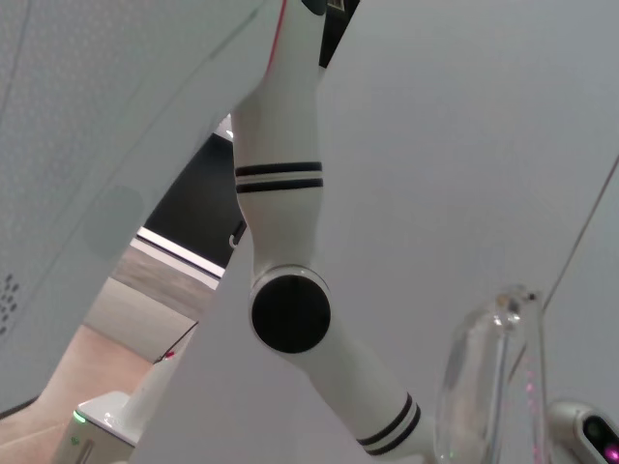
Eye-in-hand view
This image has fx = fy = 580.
how much further back is the spot at pixel 93,419 compared to the spot at pixel 597,94
Answer in millimeters.
1310 millimetres
how much further back is the spot at pixel 369,60 compared to the spot at pixel 271,166
Answer in millimeters.
400 millimetres
how much further back is the spot at pixel 356,169 compared to the spot at pixel 315,302
Answer in millimeters.
378 millimetres
camera to the spot at pixel 500,97 distance pls
Answer in millimeters.
765 millimetres
How far is the spot at pixel 369,60 located from the spot at pixel 315,302, in millimeters?
489 millimetres
